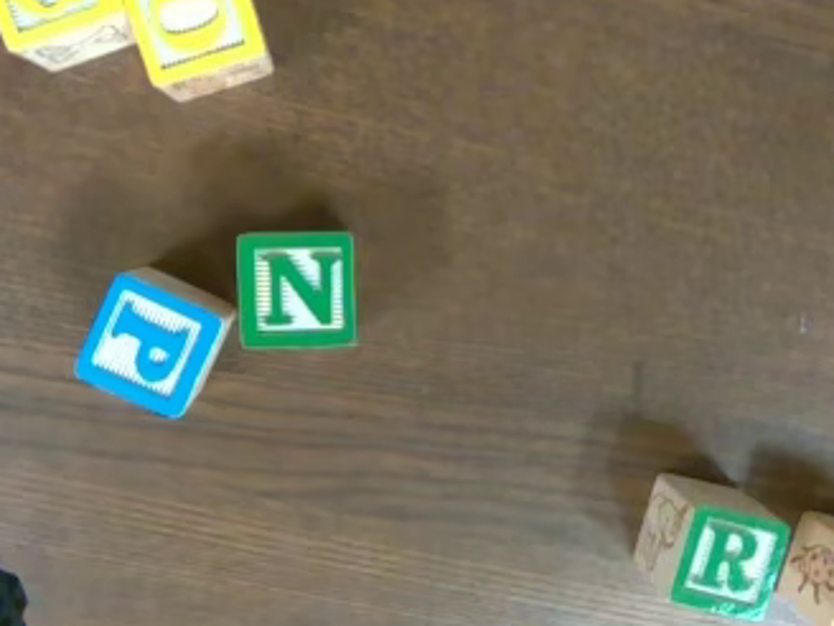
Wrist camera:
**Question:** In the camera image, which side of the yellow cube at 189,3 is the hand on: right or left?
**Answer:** right

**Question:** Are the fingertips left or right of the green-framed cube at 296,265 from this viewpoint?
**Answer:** right

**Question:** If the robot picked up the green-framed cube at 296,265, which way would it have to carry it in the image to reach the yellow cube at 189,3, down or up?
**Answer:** up

